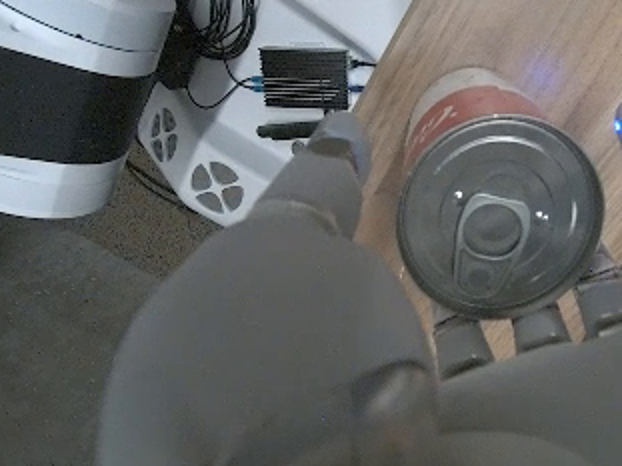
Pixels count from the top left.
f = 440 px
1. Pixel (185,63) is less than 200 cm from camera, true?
yes
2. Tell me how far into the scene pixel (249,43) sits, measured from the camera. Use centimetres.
78.0 cm
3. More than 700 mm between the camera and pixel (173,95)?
yes
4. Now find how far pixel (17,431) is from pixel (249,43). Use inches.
31.6 in
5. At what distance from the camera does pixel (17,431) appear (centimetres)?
100.9 cm
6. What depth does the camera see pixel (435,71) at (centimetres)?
21.3 cm
